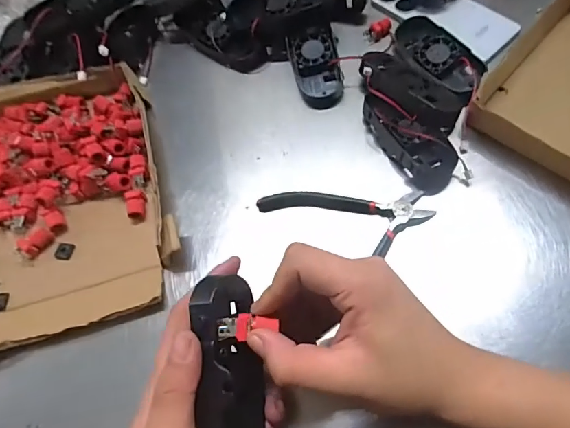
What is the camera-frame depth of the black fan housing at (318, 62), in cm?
43.8
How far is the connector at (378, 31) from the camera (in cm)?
46.6
